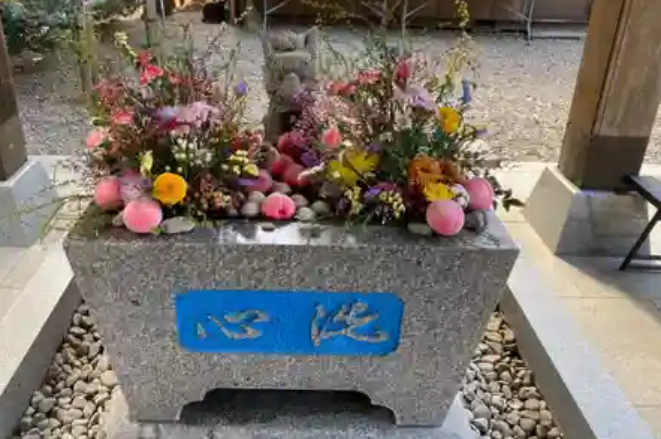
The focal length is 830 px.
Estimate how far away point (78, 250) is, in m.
1.517
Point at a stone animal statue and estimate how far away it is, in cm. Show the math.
Position in the image: (287, 76)
Endpoints: (274, 141), (296, 33)
Span in pixels = √((296 - 274)² + (141 - 33)²) = 110 px
Actual span ≈ 24.4 cm
Depth = focal length × actual span / span in pixels = 830 × 24.4 / 110 = 184.1 cm
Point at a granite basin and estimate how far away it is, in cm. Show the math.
Position in the image: (289, 312)
Endpoints: (91, 308), (486, 312)
Span in pixels = √((486 - 91)² + (312 - 308)²) = 395 px
Actual span ≈ 74.9 cm
Depth = focal length × actual span / span in pixels = 830 × 74.9 / 395 = 157.4 cm
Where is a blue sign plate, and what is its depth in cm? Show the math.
Position in the image: (289, 323)
Endpoints: (178, 320), (400, 323)
Span in pixels = √((400 - 178)² + (323 - 320)²) = 222 px
Actual span ≈ 42.4 cm
Depth = focal length × actual span / span in pixels = 830 × 42.4 / 222 = 158.5 cm
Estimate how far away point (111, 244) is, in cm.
151.5
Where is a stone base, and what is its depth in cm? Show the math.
Position in the image: (583, 218)
Endpoints: (527, 203), (640, 232)
Span in pixels = √((640 - 527)² + (232 - 203)²) = 117 px
Actual span ≈ 33.9 cm
Depth = focal length × actual span / span in pixels = 830 × 33.9 / 117 = 240.5 cm
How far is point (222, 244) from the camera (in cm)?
151.1
